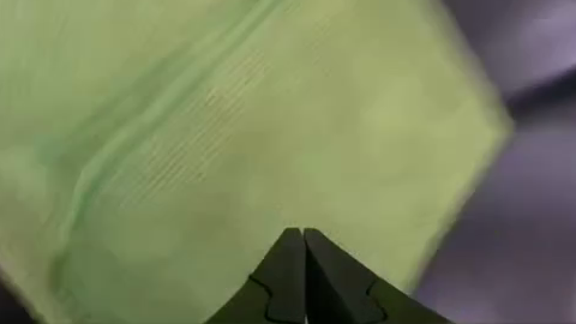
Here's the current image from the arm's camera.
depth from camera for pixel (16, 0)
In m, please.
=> 0.107 meters
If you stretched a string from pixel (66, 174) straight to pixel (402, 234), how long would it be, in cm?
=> 13.4 centimeters
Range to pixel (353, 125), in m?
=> 0.169 meters
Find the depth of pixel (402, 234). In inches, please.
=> 6.8 inches
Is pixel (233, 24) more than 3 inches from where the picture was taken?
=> yep
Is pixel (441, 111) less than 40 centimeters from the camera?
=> yep
